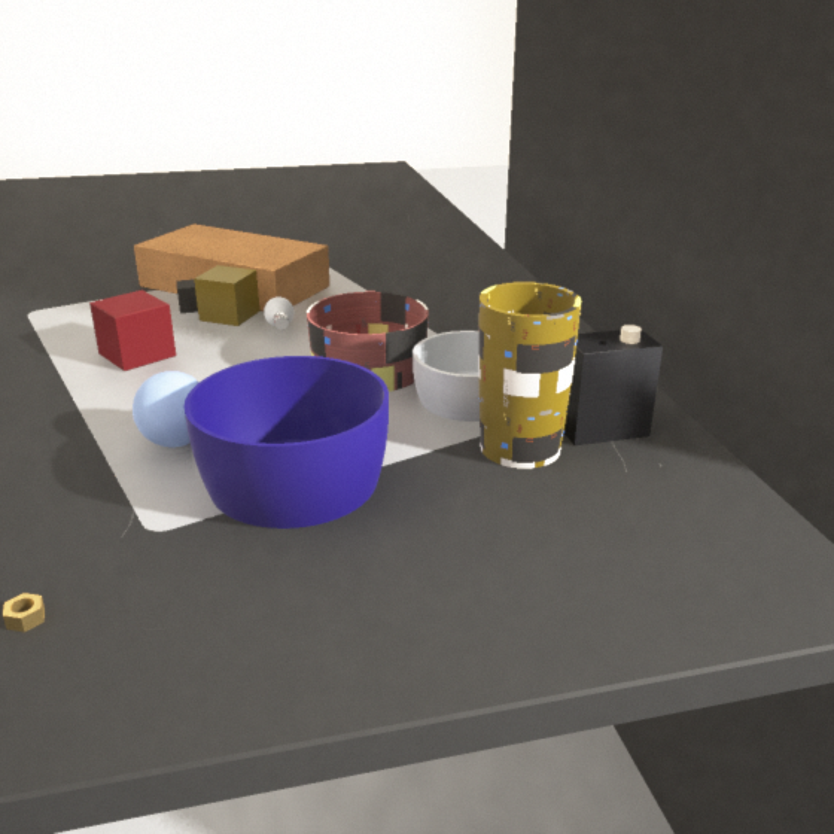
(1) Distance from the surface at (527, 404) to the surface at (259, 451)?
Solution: 7.5 inches
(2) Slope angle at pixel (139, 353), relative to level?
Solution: 90 degrees
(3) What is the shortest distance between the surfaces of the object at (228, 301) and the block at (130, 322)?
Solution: 2.5 inches
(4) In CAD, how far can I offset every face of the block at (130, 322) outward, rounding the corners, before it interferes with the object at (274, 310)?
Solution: 3.8 inches
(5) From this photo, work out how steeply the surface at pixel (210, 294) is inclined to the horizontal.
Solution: 90 degrees
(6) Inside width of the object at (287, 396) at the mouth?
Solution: 5.1 inches
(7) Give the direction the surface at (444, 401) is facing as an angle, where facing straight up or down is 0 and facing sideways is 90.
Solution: 80 degrees
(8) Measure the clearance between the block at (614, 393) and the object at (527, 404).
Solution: 0.3 inches
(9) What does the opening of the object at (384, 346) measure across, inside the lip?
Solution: 4.0 inches
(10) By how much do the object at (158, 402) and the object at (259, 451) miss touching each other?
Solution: 0.6 inches
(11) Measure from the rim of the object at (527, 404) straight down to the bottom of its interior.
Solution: 4.5 inches
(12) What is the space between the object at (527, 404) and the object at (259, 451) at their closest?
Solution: 2.8 inches
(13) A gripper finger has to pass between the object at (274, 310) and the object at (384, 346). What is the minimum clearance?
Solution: 2.4 inches
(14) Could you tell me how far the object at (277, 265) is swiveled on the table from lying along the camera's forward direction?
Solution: 63 degrees
